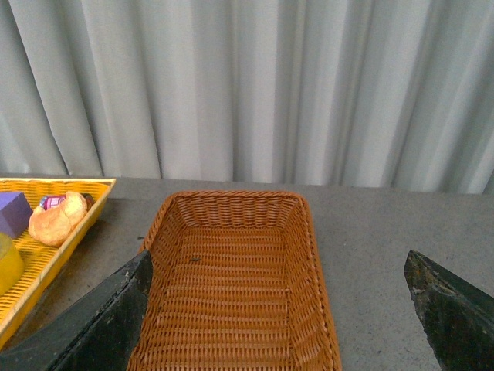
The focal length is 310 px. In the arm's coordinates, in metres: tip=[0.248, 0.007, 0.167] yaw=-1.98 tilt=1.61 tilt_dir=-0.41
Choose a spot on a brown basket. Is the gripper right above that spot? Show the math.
Brown basket: at (302, 233)
Where the gripper would land: below the image
Gap right in the image ~ 0.070 m
Gap up in the image ~ 0.299 m
Image right, in the arm's axes = (cos(yaw), sin(yaw)) = (cos(-1.98), sin(-1.98)) = (-0.398, -0.917)
Image up, in the arm's axes = (-sin(yaw), cos(yaw)) = (0.917, -0.398)
Move = gap right * image right + gap up * image up = 0.070 * (-0.398, -0.917) + 0.299 * (0.917, -0.398) = (0.246, -0.183) m
Target = tip + move = (0.248, 0.007) + (0.246, -0.183) = (0.494, -0.176) m
Distance to move = sqrt(0.246**2 + (-0.183)**2) = 0.307 m
Lined up (within 0.02 m)? 0.307 >= 0.02, so no
